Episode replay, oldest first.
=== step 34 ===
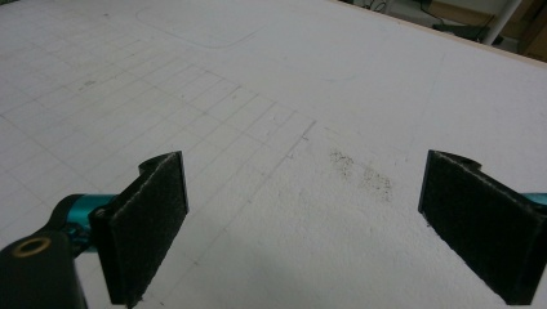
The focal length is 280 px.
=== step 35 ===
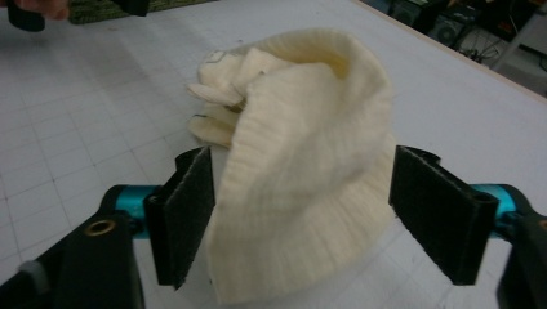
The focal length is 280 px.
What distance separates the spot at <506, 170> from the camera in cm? 24.1 cm
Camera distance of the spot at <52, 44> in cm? 26.9 cm
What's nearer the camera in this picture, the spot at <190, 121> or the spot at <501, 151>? The spot at <190, 121>
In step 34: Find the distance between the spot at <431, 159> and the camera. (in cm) 9.1 cm
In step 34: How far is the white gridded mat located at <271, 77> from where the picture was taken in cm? 27.3 cm
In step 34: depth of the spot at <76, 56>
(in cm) 27.4 cm
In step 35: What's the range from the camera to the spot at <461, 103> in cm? 30.2 cm
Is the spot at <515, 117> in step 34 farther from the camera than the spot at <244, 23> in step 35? Nope
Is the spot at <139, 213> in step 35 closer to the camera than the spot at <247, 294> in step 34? Yep
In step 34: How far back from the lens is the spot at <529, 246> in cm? 6.0 cm
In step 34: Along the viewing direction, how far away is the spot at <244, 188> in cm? 18.3 cm
